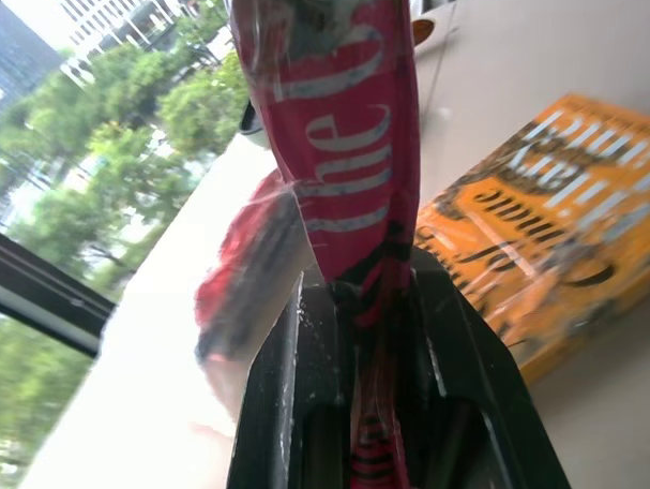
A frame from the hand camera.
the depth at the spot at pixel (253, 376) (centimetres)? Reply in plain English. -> I'd estimate 6.1 cm.
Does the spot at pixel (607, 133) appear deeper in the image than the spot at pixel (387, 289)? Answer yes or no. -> Yes.
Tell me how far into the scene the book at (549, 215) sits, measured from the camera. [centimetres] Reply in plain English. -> The depth is 23.4 cm.
